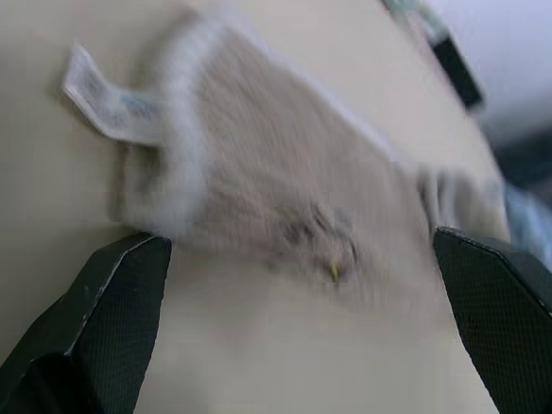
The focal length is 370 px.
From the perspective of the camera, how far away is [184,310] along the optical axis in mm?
96

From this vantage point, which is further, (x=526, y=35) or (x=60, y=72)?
(x=526, y=35)

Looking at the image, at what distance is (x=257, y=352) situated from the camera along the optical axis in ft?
0.363

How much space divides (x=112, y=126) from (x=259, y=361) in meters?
0.078

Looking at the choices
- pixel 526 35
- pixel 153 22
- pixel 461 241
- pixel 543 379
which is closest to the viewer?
pixel 543 379

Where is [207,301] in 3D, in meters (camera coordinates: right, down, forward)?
(-0.019, 0.026, 0.101)

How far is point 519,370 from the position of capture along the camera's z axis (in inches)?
2.62

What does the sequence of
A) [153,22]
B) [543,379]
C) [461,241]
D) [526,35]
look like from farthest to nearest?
[526,35]
[153,22]
[461,241]
[543,379]

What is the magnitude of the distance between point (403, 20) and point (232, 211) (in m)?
0.581

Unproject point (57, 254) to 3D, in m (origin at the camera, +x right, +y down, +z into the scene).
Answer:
(-0.048, 0.010, 0.080)

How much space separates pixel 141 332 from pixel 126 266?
0.016 meters

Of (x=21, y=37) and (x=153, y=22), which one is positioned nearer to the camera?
(x=21, y=37)

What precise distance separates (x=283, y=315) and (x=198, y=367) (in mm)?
35

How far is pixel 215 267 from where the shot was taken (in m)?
0.104

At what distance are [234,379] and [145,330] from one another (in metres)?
0.036

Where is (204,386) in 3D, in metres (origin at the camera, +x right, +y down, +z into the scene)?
(-0.018, 0.046, 0.094)

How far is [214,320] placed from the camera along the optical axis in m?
0.102

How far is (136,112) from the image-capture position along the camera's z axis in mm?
101

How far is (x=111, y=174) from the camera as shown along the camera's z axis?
0.094 meters

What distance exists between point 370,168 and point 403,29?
422 mm

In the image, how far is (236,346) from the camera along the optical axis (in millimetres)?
106

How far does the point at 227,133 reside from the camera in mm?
112

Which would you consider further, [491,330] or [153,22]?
[153,22]
